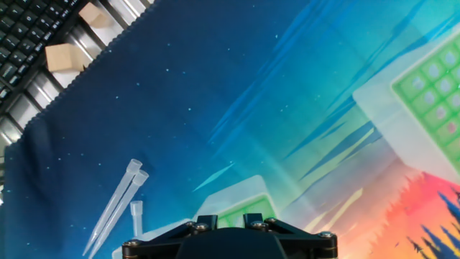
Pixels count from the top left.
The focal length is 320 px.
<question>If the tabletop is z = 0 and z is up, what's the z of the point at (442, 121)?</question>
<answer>13.3cm.</answer>
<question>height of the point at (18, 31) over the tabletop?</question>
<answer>2.3cm.</answer>
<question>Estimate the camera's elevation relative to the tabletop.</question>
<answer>42.6cm.</answer>
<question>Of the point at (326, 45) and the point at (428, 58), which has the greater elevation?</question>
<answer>The point at (428, 58).</answer>
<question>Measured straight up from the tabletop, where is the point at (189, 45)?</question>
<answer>0.0cm.</answer>
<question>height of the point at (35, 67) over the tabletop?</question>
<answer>1.7cm.</answer>
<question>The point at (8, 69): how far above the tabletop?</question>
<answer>2.3cm.</answer>
